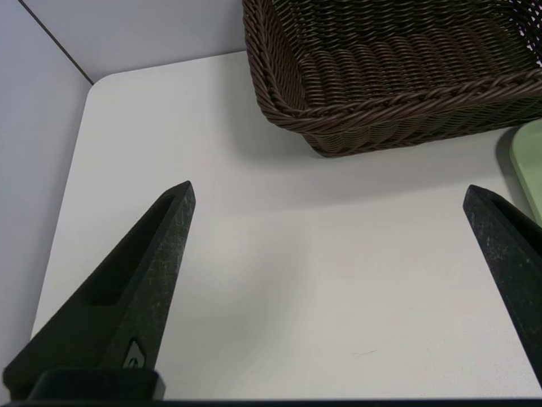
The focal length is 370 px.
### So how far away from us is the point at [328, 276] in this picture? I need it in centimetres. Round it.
29 cm

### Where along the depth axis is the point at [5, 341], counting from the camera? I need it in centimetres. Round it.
32 cm

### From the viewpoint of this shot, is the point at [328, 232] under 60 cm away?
yes

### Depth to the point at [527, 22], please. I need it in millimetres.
339 mm

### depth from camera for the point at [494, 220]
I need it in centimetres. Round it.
10 cm

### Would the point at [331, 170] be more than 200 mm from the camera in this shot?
yes

